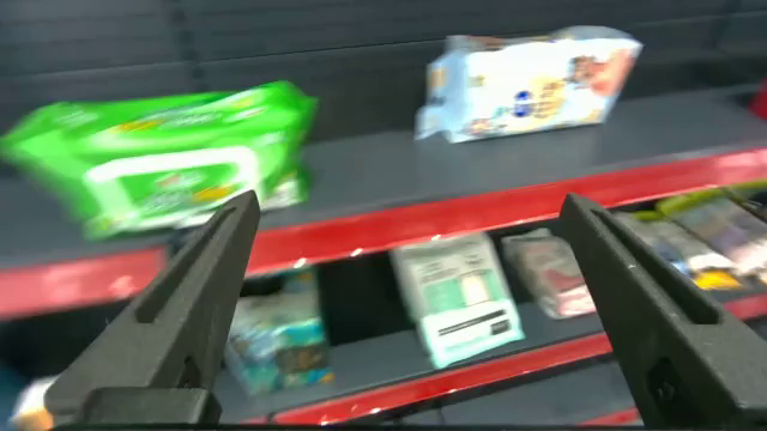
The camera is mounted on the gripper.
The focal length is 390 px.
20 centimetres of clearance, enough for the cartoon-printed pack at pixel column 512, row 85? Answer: yes
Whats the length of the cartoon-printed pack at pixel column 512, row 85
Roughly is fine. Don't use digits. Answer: twenty-two centimetres
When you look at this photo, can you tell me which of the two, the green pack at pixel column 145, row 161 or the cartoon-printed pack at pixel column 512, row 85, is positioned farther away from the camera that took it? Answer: the cartoon-printed pack
